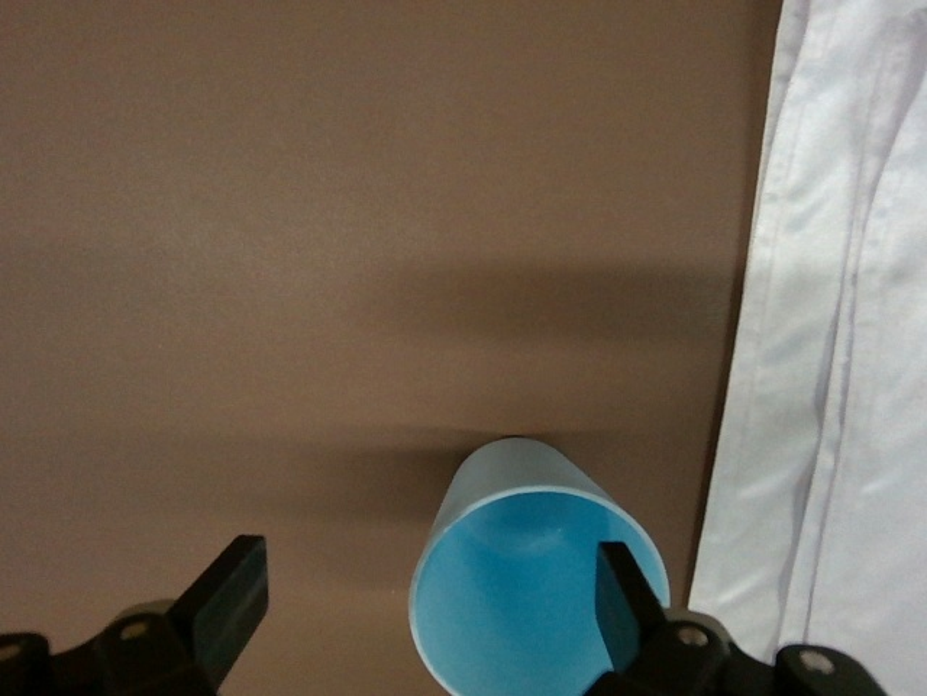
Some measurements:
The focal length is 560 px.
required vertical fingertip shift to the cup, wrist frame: down: 0.038 metres
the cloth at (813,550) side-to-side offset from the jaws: right: 0.164 metres
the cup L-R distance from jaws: right: 0.025 metres
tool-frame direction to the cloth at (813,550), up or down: down
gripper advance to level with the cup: 0.063 metres
